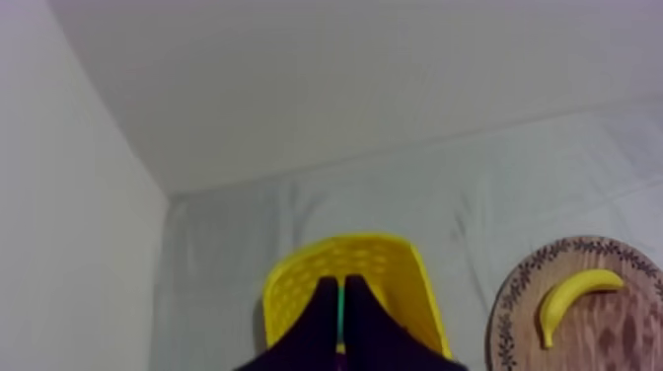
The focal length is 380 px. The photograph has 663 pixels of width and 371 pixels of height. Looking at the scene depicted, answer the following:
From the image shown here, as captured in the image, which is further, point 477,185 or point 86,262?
point 477,185

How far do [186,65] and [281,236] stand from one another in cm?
30.9

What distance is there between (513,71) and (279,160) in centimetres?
44.7

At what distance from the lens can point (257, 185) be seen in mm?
700

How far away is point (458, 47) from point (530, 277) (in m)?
0.367

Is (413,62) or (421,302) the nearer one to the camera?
(421,302)

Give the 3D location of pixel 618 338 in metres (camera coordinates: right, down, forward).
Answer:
(0.386, 0.201, 0.377)

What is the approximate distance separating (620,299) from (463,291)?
24.2 centimetres

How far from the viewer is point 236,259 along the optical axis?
599 millimetres

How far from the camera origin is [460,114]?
2.131ft

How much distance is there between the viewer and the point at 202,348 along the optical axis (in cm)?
50.4

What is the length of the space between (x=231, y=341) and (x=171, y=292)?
14.8 cm

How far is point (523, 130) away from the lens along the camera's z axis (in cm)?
66.4

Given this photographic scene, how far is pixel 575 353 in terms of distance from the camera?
1.270ft

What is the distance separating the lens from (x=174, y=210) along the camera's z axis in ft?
2.268

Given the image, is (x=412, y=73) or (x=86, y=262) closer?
(x=86, y=262)

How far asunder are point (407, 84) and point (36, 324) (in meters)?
0.616

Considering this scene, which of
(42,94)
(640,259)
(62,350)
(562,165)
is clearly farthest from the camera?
(562,165)

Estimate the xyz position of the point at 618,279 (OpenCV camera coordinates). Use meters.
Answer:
(0.412, 0.129, 0.423)

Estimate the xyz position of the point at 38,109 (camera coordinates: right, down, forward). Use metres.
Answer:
(-0.369, -0.102, 0.371)

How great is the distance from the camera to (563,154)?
608mm

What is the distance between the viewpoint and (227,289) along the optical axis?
1.848ft

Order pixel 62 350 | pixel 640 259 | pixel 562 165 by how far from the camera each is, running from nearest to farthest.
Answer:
pixel 62 350
pixel 640 259
pixel 562 165
